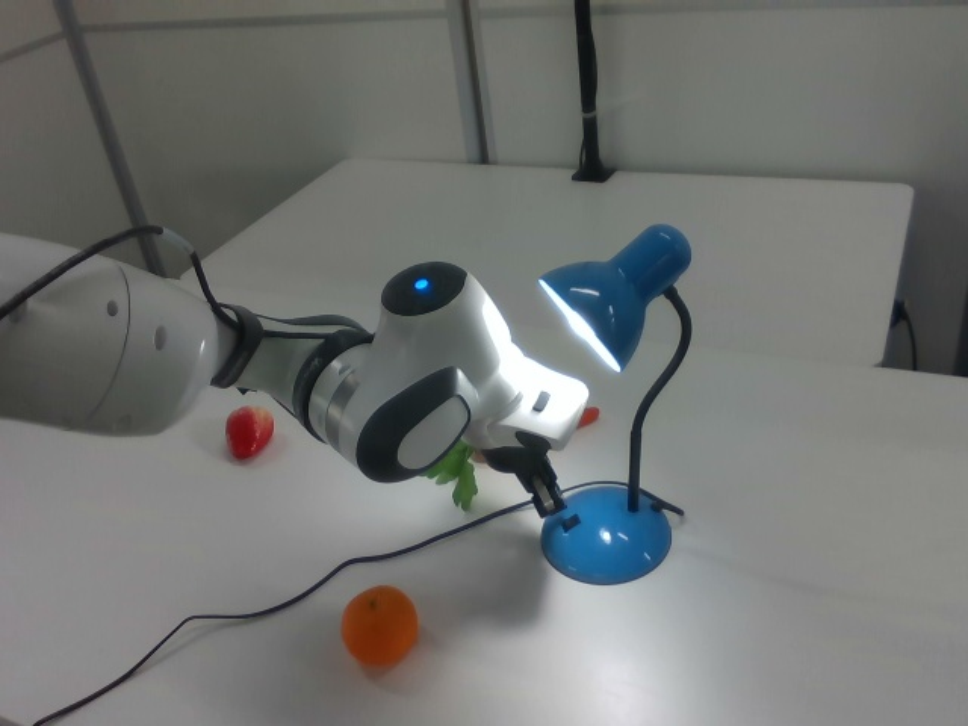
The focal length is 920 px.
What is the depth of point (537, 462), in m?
0.865
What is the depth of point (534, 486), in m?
0.882
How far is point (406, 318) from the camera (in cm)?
70.7
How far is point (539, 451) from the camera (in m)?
0.860
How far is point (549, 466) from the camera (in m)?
0.905
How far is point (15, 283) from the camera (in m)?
0.493
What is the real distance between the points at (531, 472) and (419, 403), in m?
0.199
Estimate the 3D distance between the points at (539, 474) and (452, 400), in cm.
18.6
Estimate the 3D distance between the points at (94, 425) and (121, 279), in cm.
8.9
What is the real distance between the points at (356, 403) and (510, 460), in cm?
19.3
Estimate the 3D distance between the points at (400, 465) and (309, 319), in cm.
16.4
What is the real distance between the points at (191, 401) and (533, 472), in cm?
38.5
